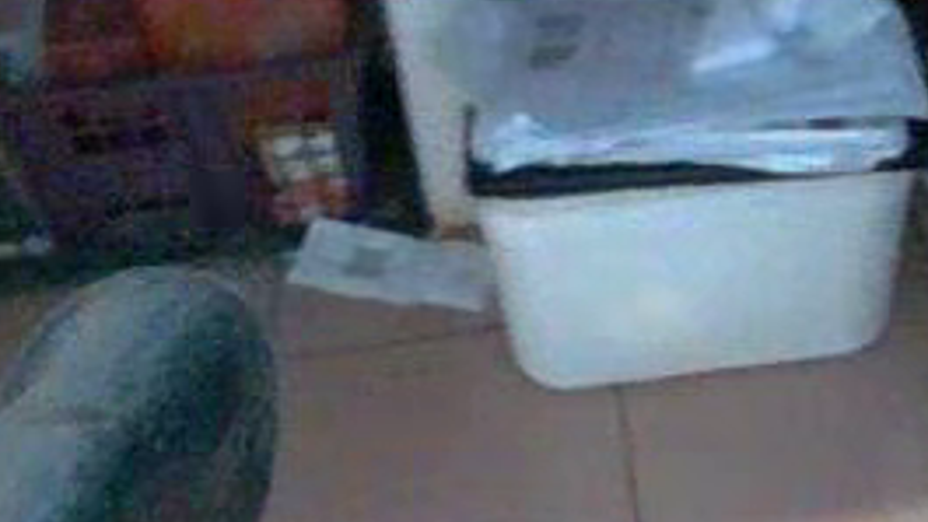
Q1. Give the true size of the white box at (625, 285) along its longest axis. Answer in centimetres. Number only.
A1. 27.8

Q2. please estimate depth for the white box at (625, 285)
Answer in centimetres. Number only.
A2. 99.5

